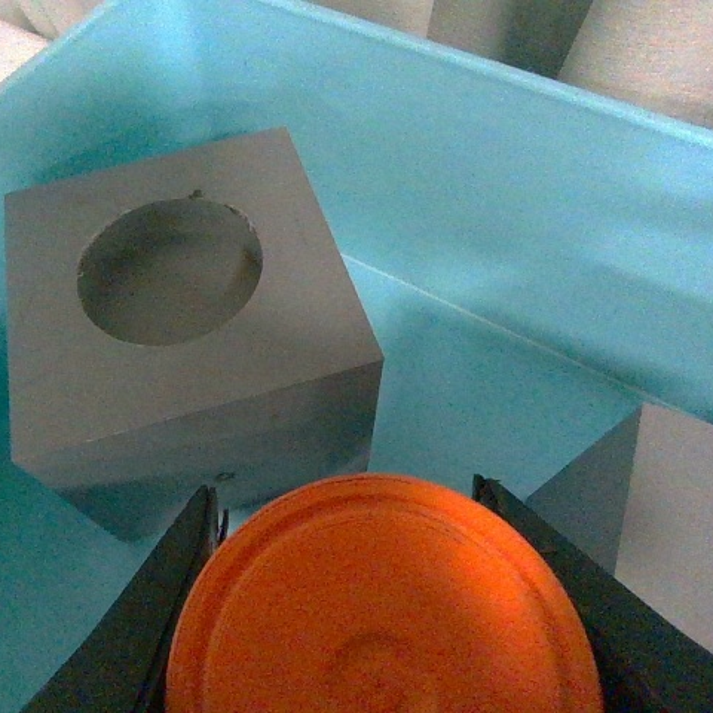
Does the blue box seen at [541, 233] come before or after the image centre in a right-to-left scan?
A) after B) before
B

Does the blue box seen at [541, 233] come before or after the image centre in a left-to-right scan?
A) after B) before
A

